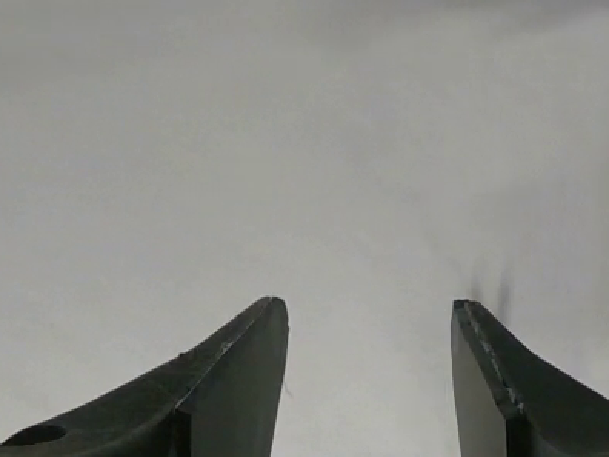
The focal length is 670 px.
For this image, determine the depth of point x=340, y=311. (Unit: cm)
It's about 26.2 cm away.
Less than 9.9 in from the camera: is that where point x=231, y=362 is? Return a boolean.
True
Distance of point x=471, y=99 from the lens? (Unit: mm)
Roughly 216 mm.
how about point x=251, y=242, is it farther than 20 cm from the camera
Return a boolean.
True
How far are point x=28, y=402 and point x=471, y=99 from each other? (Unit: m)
The distance is about 0.218 m.
